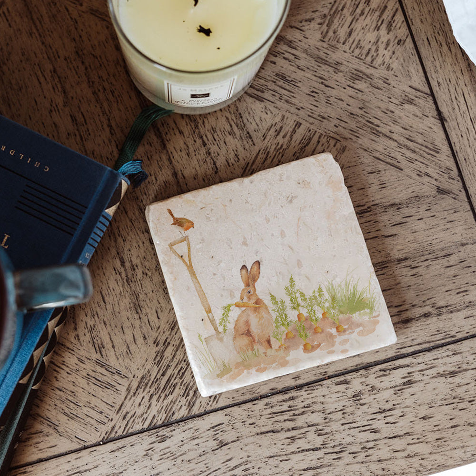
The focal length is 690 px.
What depth would a depth sensor at the camera report for the candle label? Use inches. Roughly is fine. Use a full sentence.

The candle label is at a depth of 13 inches.

Does the green ribbon bookmark fall at a range of less than 6 inches from the camera?

Nope

How far are the candle label at (199, 93) and the marble coaster at (270, 273) from each other? Use inches. Roughly is fine. Use a full sentence.

The distance separating the candle label at (199, 93) and the marble coaster at (270, 273) is roughly 4 inches.

So how far away from us is the surface at (299, 42) in this picture? Use inches. Roughly is fine. Use a full sentence.

The camera sees the surface at (299, 42) at a depth of 14 inches.

How far is the surface at (232, 174) from where the picture was taken? Use inches. Roughly is fine. Use a full sentence.

The camera is separated from the surface at (232, 174) by 14 inches.

For this image, determine the depth of the marble coaster at (270, 273). Use inches. Roughly is fine. Use a full sentence.

The range from the camera to the marble coaster at (270, 273) is 14 inches.

I'd like to know the distance between the surface at (299, 42) and the green ribbon bookmark at (135, 141). Use inches. Roughly is fine. Reply in plain English.

Straight-line distance, the surface at (299, 42) to the green ribbon bookmark at (135, 141): 4 inches.

